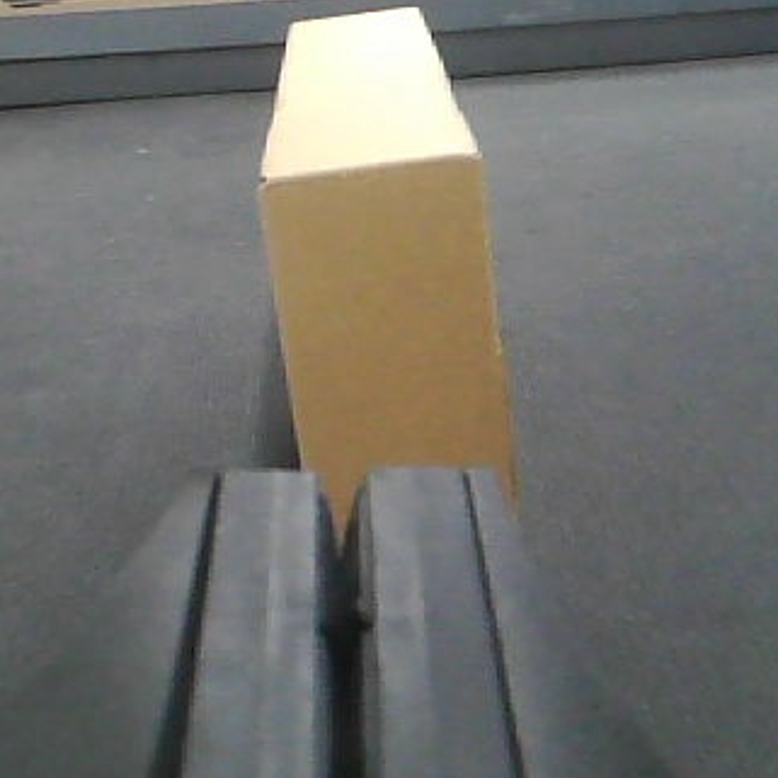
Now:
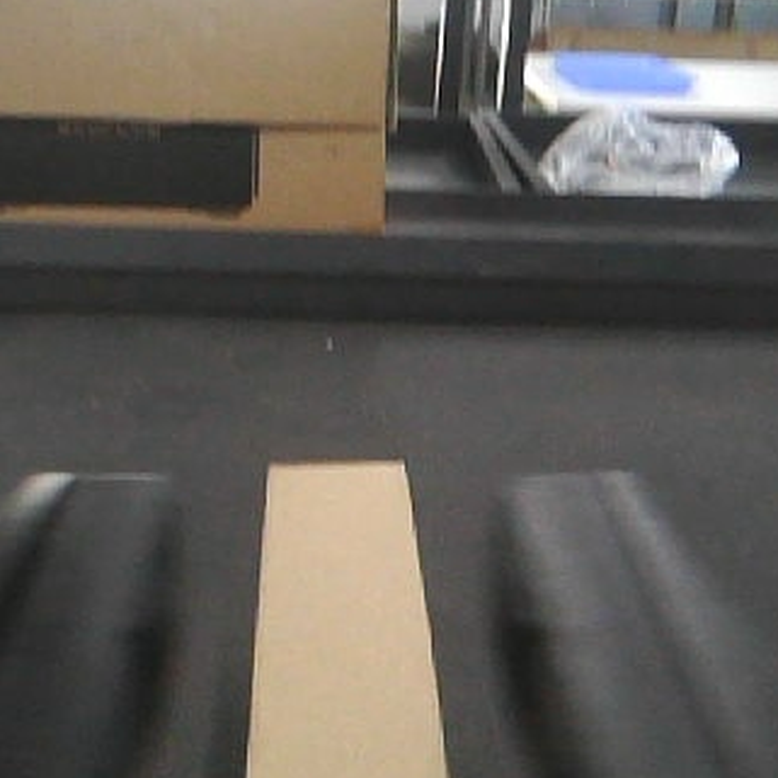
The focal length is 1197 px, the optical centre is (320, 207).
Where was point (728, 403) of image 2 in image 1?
[759, 98]
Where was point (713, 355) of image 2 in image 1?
[744, 71]
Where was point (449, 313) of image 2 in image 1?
[480, 66]
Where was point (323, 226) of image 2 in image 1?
out of view
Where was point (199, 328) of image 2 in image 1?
[237, 97]
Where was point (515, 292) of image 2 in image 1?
[543, 37]
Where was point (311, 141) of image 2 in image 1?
out of view
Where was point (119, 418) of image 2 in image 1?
[165, 156]
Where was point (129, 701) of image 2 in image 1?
on the gripper
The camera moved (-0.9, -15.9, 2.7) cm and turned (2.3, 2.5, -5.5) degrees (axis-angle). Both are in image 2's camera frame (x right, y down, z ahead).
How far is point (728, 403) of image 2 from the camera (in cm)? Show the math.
In image 1: (759, 98)
Lens distortion: small
Corrected for the turn = (759, 98) rotated by (-2.3, -2.5, 5.5) degrees = (706, 187)
Parallax in y = 187 - 403 = -216 px
Pixels from centre = 187 - 207 = -20 px
Depth = (focal length * move down - pixels from centre * move ahead) / parallax = (1197 * (-15.9) - (-20) * 2.7) / (-216) = (-19032.3 - (-54)) / (-216) = -18978.3 / (-216) = 87.9 cm
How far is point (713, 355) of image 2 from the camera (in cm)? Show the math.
In image 1: (744, 71)
Lens distortion: small
Corrected for the turn = (744, 71) rotated by (-2.3, -2.5, 5.5) degrees = (693, 159)
Parallax in y = 159 - 355 = -196 px
Pixels from centre = 159 - 207 = -48 px
Depth = (focal length * move down - pixels from centre * move ahead) / parallax = (1197 * (-15.9) - (-48) * 2.7) / (-196) = (-19032.3 - (-129.6)) / (-196) = -18902.7 / (-196) = 96.4 cm
